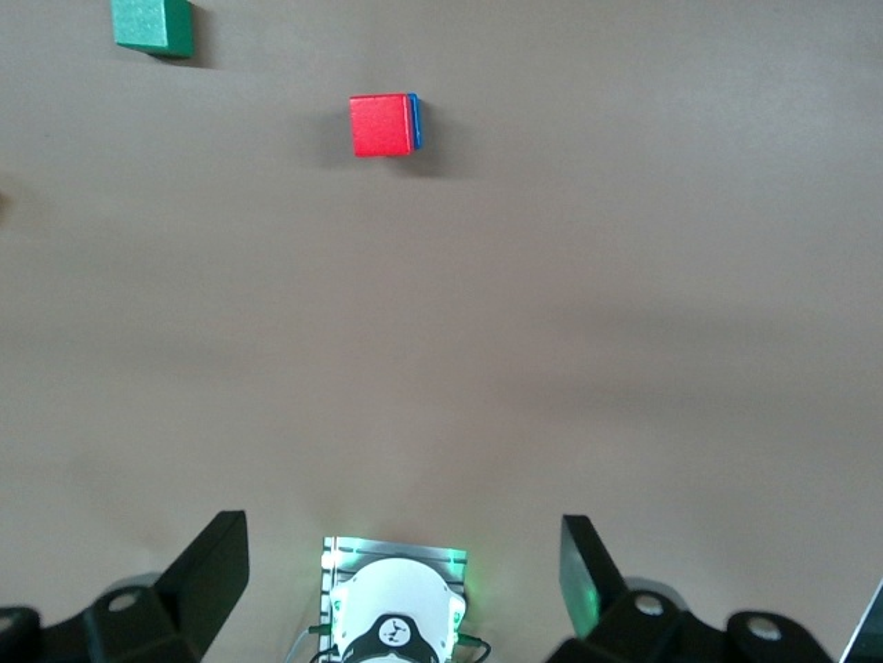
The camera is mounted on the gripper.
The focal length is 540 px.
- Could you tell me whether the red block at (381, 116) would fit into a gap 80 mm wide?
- yep
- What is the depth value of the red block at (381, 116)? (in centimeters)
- 45.7 cm
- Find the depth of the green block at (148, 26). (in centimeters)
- 47.3 cm
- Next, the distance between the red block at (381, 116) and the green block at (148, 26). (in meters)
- 0.229 m
